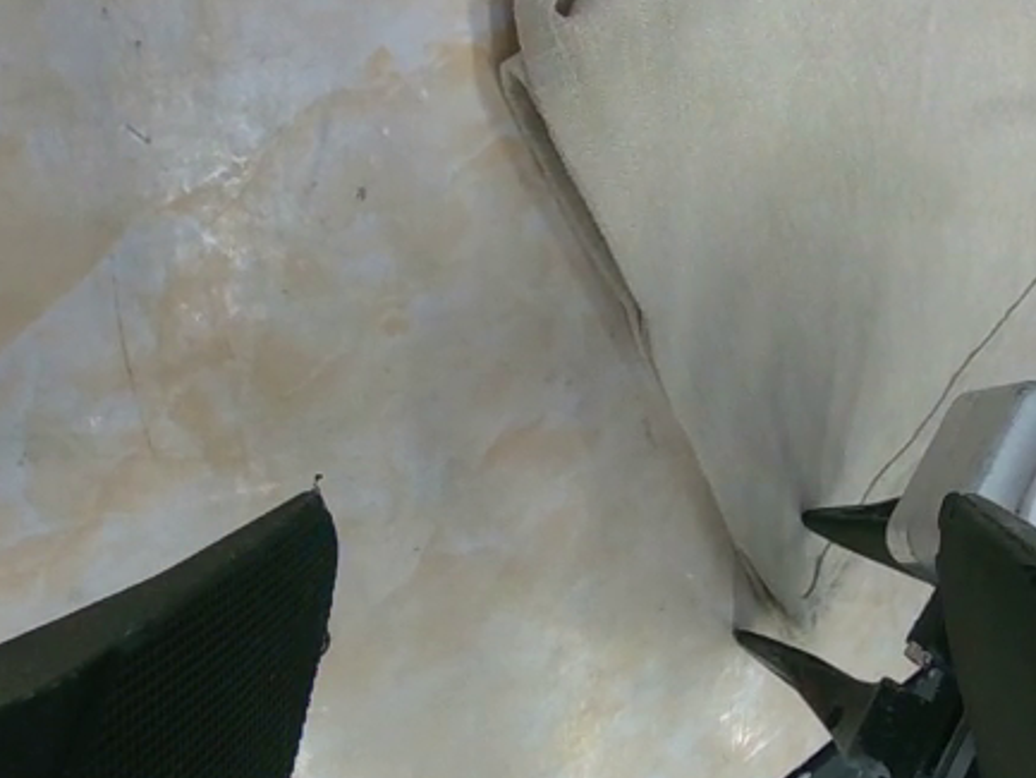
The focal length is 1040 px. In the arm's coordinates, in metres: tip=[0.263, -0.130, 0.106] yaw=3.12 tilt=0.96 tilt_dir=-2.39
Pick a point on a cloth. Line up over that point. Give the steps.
Cloth: at (800, 82)
Where the gripper would land: (308, 397)
Gap right in the image ≈ 0.161 m
Gap up in the image ≈ 0.065 m
Image right, in the arm's axes = (cos(yaw), sin(yaw)) = (cos(3.12), sin(3.12)) = (-1.000, 0.022)
Image up, in the arm's axes = (-sin(yaw), cos(yaw)) = (-0.022, -1.000)
Move = gap right · image right + gap up · image up = 0.161 · (-1.000, 0.022) + 0.065 · (-0.022, -1.000) = (-0.162, -0.061) m
Target = tip + move = (0.263, -0.130) + (-0.162, -0.061) = (0.101, -0.191) m
Distance to move = √((-0.162)² + (-0.061)²) = 0.173 m
Already lined up (within 0.02 m)? 0.173 ≥ 0.02, so no
